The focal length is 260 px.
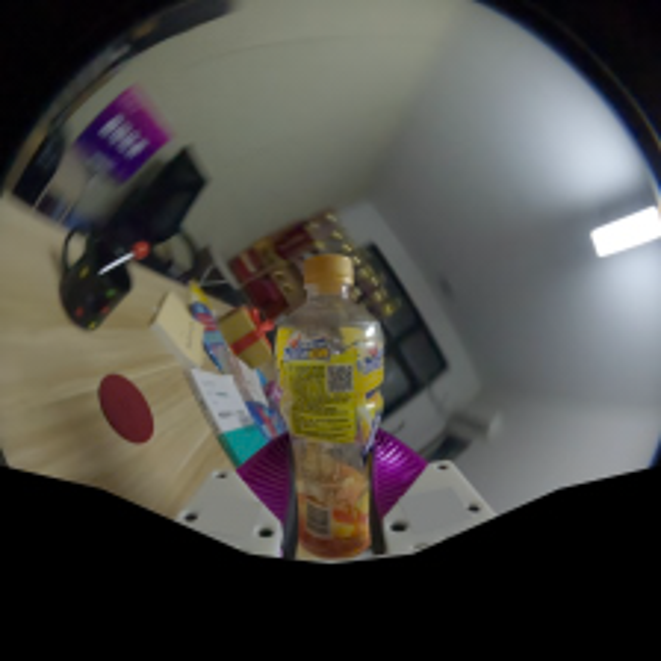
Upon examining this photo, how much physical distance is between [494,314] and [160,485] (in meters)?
3.495

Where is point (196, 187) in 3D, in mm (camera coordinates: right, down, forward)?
(-859, -907, 1295)

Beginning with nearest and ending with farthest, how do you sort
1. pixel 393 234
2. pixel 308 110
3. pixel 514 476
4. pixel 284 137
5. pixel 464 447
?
pixel 308 110 → pixel 284 137 → pixel 514 476 → pixel 464 447 → pixel 393 234

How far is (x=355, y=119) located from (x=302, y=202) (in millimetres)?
1326

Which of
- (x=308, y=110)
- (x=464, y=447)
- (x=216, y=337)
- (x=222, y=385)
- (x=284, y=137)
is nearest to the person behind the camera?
(x=222, y=385)

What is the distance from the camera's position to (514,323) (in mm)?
2543

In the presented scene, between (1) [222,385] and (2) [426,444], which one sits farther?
(2) [426,444]

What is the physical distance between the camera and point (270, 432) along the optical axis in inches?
25.39

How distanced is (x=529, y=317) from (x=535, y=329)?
16.4 cm

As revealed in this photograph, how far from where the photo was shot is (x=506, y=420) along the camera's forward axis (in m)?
2.836

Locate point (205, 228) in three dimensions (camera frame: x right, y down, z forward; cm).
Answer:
(-125.8, -100.9, 222.6)

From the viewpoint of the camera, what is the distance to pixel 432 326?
3894 millimetres

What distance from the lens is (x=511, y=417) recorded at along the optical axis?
2.802 meters

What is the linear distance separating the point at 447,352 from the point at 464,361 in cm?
41.9

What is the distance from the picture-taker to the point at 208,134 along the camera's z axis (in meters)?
1.155

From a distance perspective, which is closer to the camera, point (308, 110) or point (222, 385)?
point (222, 385)

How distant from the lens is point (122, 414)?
0.692 feet

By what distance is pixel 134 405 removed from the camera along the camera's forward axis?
0.797 ft

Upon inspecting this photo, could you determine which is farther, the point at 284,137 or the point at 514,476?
the point at 514,476

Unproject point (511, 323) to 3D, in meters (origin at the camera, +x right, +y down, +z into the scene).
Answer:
(2.218, -0.078, 2.594)

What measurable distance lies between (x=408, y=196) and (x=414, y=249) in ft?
2.909

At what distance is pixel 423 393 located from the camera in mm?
3905

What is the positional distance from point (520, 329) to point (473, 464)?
179.7cm
